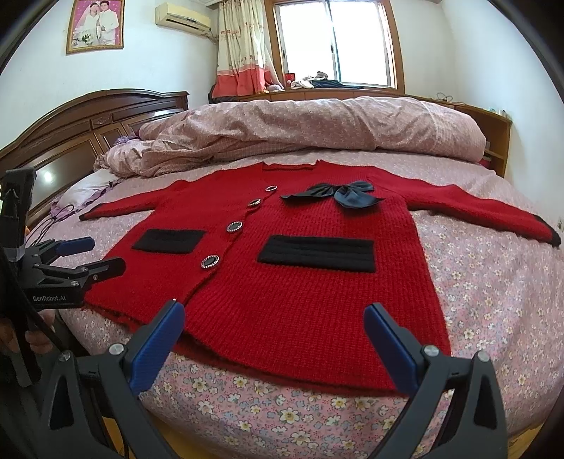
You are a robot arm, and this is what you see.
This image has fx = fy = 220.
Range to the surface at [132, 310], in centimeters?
The depth is 17.2cm.

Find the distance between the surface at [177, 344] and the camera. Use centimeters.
15.7cm or so.

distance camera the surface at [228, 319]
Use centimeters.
16.1cm from the camera.

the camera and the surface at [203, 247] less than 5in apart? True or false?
False.

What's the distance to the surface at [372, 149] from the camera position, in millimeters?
About 560mm.

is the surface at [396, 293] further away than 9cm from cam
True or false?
True.

